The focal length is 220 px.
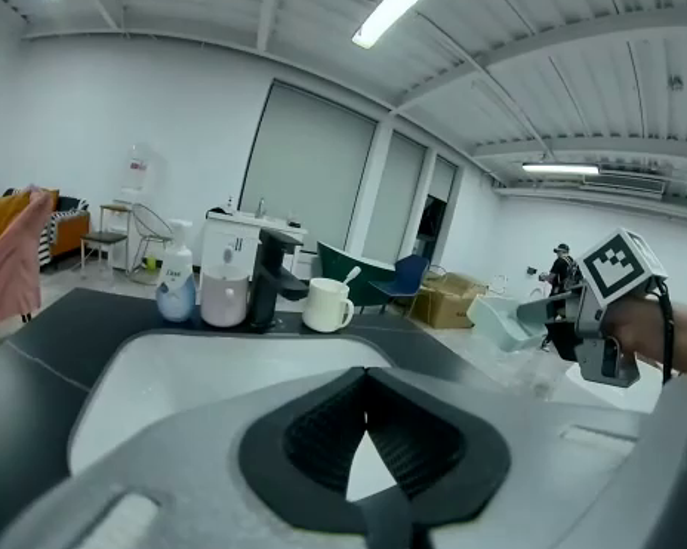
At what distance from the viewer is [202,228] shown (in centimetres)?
234.0

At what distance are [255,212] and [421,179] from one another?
2.662m

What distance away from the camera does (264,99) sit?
2.195 m

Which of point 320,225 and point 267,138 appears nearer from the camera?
point 267,138

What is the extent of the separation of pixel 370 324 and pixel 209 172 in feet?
8.649

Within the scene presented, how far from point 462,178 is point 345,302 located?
4263mm

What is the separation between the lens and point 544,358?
2125 mm

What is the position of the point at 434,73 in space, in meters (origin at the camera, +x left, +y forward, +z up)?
(-0.998, 1.865, 2.309)

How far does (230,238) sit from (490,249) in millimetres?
4883

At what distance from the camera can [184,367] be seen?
0.273 meters

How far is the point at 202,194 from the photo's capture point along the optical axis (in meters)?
2.244

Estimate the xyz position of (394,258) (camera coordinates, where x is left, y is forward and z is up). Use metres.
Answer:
(-0.862, 3.699, 0.274)

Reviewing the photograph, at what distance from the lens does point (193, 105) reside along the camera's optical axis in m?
1.896

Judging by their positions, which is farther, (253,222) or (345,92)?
(345,92)

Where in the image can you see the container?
(511,321)

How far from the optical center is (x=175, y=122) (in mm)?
1873

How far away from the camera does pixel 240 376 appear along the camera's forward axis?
29.4 cm
